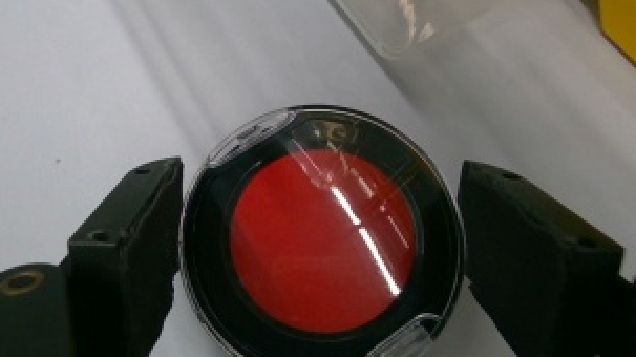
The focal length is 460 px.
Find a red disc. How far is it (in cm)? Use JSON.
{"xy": [322, 238], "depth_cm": 8.2}
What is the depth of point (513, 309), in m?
0.07
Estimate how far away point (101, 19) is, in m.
0.16
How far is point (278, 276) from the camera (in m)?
0.08
